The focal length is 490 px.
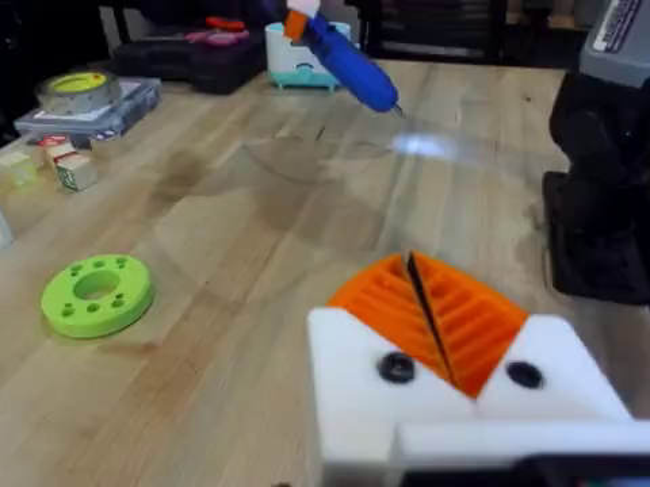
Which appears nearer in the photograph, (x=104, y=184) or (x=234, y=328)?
(x=234, y=328)

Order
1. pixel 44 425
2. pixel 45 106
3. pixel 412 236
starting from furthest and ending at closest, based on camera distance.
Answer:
pixel 45 106
pixel 412 236
pixel 44 425

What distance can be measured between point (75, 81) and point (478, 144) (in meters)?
0.567

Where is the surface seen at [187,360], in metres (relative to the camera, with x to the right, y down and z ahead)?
(-0.103, 0.088, 0.361)

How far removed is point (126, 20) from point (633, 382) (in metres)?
2.825

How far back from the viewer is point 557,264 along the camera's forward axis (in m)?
0.439

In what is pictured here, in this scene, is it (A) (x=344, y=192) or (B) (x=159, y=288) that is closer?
(B) (x=159, y=288)

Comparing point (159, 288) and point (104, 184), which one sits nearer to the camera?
point (159, 288)

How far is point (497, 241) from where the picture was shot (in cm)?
48.0

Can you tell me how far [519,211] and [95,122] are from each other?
1.751 feet

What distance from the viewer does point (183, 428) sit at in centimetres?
31.7

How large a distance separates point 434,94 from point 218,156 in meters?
0.364

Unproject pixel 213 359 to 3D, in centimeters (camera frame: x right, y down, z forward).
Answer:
(-8.4, 8.7, 36.2)

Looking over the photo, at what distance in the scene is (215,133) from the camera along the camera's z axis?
68.2 cm

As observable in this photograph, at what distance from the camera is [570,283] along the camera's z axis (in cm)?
42.0

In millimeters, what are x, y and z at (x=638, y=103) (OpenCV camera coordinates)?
(220, -98, 365)

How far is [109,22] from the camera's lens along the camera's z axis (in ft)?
8.203

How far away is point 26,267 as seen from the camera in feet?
1.470

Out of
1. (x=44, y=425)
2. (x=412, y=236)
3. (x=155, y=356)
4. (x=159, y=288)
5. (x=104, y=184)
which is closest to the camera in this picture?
(x=44, y=425)

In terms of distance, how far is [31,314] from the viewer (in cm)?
39.9

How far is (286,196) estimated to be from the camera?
54.8 centimetres

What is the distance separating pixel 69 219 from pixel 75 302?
16.7 centimetres

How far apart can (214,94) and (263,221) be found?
387mm
